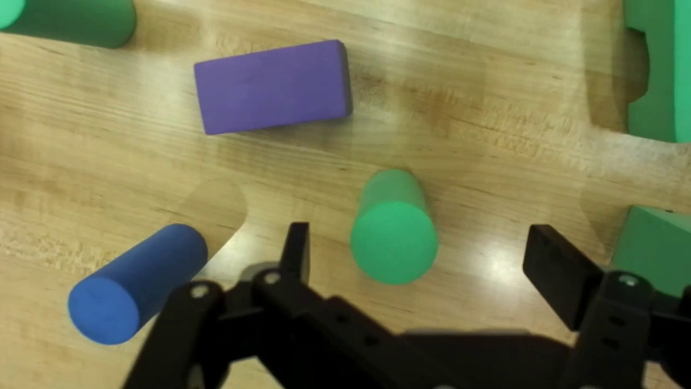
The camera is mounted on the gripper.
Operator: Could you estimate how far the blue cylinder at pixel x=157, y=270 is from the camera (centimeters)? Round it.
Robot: Close to 22 cm.
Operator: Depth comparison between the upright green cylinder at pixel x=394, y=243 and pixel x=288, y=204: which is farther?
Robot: Pixel x=288, y=204 is further.
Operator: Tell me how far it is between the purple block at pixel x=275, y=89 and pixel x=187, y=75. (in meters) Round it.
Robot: Approximately 0.08 m.
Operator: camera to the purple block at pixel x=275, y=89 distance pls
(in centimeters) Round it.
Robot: About 20 cm from the camera.
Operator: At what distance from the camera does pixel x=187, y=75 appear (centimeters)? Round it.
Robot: 24 cm or so.
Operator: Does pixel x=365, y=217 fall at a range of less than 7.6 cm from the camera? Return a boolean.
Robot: False
